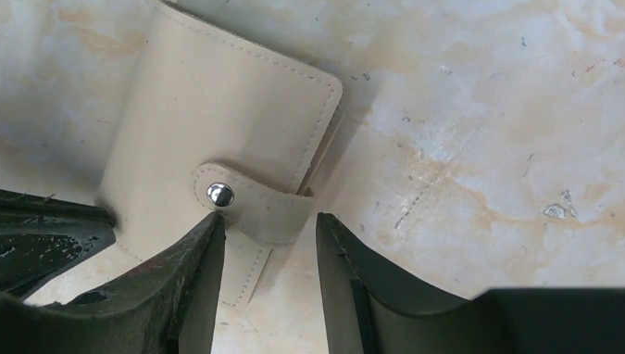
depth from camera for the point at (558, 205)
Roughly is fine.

6 inches.

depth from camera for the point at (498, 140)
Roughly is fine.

6 inches.

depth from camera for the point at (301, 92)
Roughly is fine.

5 inches.

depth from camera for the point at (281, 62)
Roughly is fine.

5 inches.

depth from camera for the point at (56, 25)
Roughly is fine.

6 inches.

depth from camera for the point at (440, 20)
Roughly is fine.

6 inches.

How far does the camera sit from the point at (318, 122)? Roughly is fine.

5 inches.

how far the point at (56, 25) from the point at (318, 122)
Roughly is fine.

5 inches.

